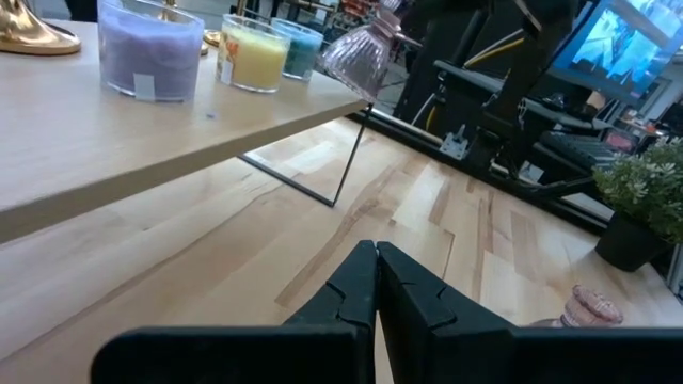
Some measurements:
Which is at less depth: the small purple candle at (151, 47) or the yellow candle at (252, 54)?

the small purple candle

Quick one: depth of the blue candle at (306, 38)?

about 0.320 m

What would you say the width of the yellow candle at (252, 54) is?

about 0.046 m

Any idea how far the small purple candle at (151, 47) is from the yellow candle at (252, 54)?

about 0.082 m

